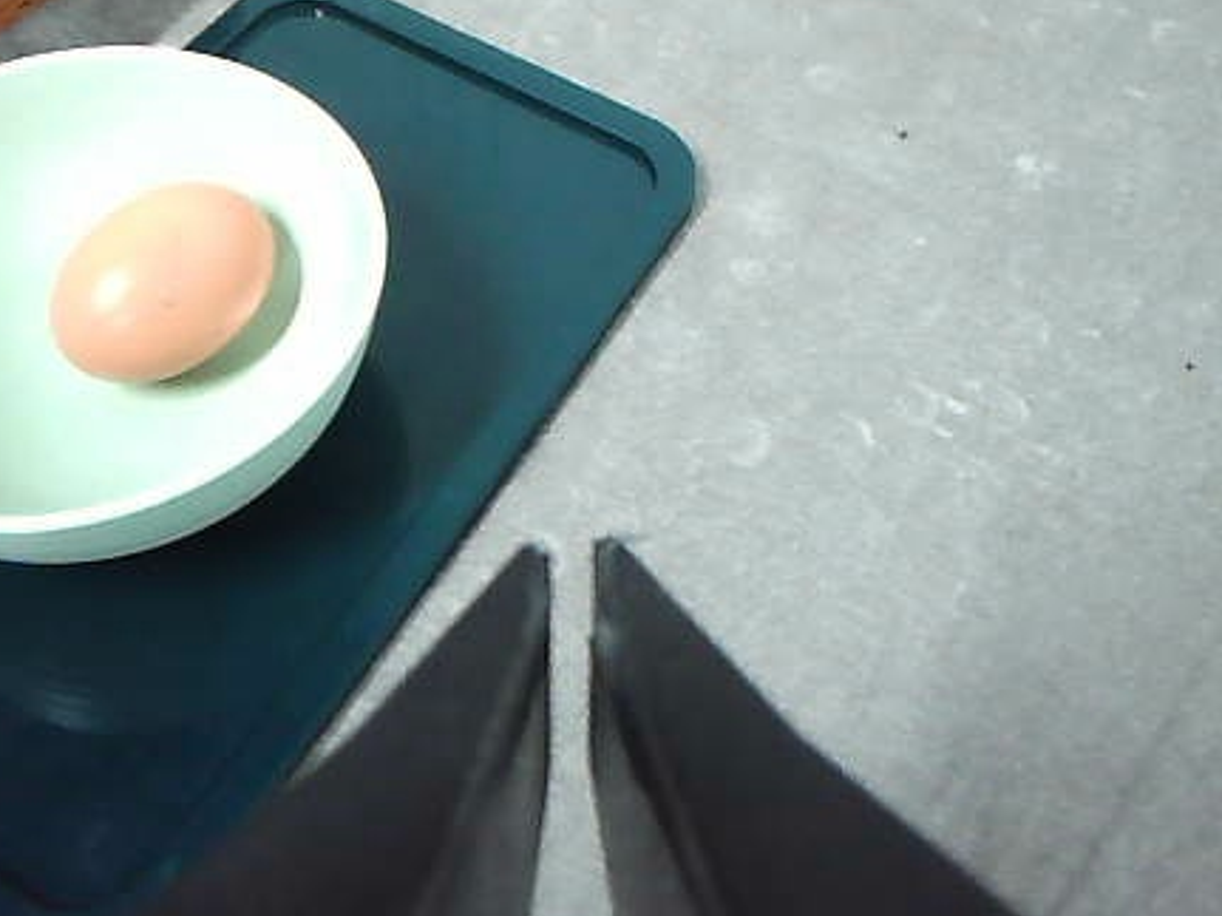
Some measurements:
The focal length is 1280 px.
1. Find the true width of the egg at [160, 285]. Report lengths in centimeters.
5.7 centimeters
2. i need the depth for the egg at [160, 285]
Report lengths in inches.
12.1 inches
